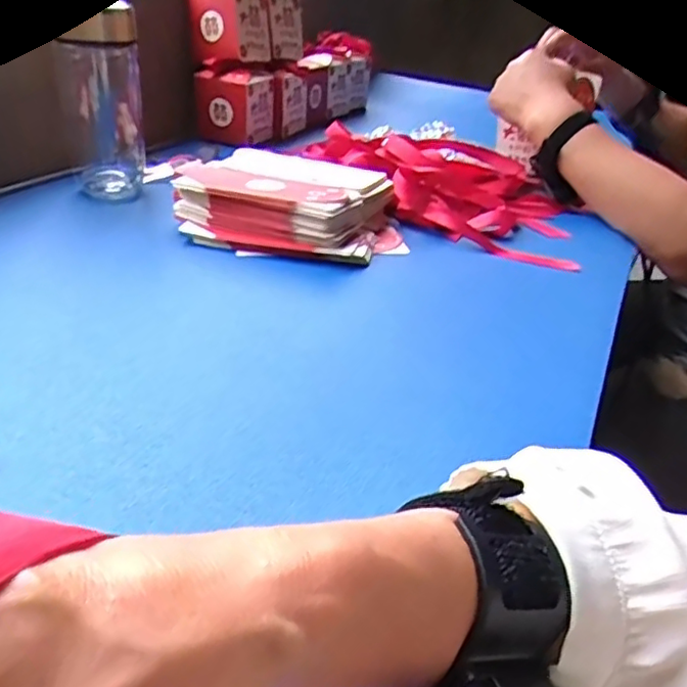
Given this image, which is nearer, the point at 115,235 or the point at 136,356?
the point at 136,356

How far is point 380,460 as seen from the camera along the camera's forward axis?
1.175 ft

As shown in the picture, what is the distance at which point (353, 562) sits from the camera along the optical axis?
0.153 meters

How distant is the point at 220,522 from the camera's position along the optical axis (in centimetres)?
31.2

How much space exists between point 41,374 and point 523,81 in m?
0.624

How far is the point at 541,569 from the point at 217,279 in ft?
1.393

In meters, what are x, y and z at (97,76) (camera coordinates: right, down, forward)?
(-0.249, -0.271, 0.653)

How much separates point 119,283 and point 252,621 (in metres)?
0.476

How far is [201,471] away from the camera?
33.8cm

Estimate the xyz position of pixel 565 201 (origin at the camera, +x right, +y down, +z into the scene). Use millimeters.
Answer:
(280, -178, 812)

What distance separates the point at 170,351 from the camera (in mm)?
442

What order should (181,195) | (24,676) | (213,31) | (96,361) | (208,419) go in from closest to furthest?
(24,676), (208,419), (96,361), (181,195), (213,31)

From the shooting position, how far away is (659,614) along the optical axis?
205 millimetres

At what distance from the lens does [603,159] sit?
0.667 meters

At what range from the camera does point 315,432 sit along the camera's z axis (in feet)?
1.230

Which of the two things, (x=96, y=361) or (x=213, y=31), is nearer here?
(x=96, y=361)

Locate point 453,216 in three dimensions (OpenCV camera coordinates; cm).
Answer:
(11.5, -13.3, 67.5)

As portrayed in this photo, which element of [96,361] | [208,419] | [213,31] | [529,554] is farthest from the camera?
[213,31]

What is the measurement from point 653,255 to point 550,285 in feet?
0.521

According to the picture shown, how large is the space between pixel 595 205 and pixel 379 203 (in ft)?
0.863

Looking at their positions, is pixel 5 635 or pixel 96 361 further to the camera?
pixel 96 361

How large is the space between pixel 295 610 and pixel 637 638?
13.0 cm

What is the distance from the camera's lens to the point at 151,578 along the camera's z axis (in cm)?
12.8
